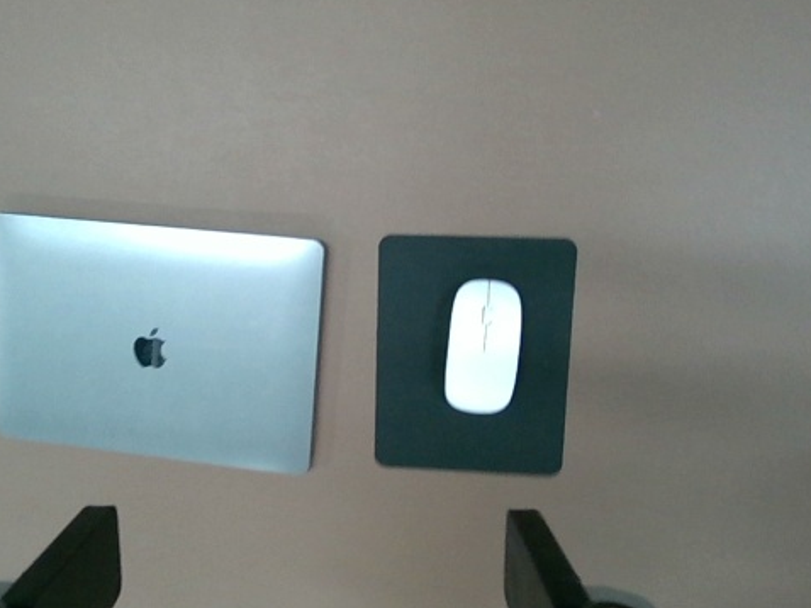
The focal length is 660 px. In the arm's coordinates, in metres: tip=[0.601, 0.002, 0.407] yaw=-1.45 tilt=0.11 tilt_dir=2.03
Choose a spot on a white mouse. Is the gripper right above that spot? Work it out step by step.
White mouse: at (486, 320)
Going straight down, the gripper lands at: (391, 306)
Offset right in the picture ≈ 0.079 m
Offset up in the picture ≈ -0.009 m
Picture right, in the arm's axes = (cos(yaw), sin(yaw)) = (cos(-1.45), sin(-1.45)) = (0.121, -0.993)
Picture up, in the arm's axes = (-sin(yaw), cos(yaw)) = (0.993, 0.121)
Move = offset right × picture right + offset up × picture up = 0.079 × (0.121, -0.993) + (-0.009) × (0.993, 0.121) = (0.001, -0.080) m
Target = tip + move = (0.601, 0.002) + (0.001, -0.080) = (0.602, -0.078) m
Length of the move = √(0.001² + (-0.080)²) = 0.080 m
Lined up (within 0.02 m)? 0.080 ≥ 0.02, so no
